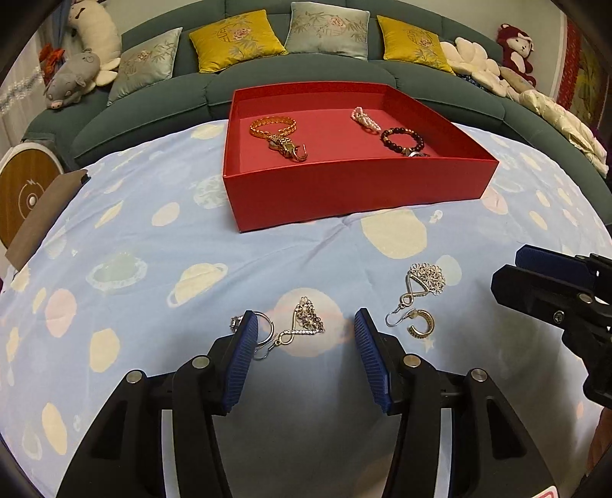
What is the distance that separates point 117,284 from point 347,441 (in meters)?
0.19

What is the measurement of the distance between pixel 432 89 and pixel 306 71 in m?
0.51

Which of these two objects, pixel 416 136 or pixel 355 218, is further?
pixel 416 136

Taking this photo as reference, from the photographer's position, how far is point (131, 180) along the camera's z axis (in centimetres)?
21.8

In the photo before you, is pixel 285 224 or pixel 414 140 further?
pixel 414 140

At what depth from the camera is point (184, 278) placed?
0.14 m

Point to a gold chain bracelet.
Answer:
(274, 128)

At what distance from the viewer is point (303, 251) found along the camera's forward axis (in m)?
0.16

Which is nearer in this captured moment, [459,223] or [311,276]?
[311,276]

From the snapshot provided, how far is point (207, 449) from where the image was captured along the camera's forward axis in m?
0.04

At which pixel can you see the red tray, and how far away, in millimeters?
(356,188), 156 millimeters

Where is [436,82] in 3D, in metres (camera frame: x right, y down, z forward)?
(0.546, -0.740, 0.687)

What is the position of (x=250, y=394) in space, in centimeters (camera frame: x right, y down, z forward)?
(-2.9, 7.0, 10.5)

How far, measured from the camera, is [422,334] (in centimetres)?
12.1

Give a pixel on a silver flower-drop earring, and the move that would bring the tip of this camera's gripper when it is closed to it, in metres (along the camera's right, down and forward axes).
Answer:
(306, 324), offset (0.000, 0.002, -0.002)

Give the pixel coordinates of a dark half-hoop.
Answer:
(421, 326)

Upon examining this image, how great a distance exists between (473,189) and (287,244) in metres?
0.18

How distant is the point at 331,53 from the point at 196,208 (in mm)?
1163

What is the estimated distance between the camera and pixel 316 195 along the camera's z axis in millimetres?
153

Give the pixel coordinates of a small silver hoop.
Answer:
[264, 326]

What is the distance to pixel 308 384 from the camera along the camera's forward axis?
0.357 feet

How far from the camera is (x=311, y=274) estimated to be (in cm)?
14.7
